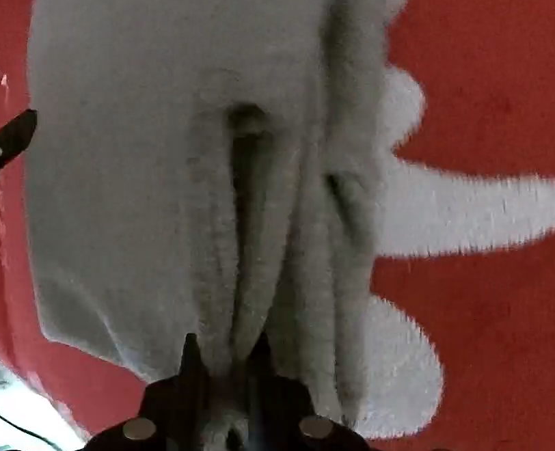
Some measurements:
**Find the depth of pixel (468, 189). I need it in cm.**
10.9 centimetres.

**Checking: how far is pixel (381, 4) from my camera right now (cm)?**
11.7 centimetres.

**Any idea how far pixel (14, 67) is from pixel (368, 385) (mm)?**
513 millimetres.

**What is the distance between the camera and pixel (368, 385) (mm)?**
130 millimetres.

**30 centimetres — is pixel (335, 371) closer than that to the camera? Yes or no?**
Yes.

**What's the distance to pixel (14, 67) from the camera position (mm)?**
416 millimetres.

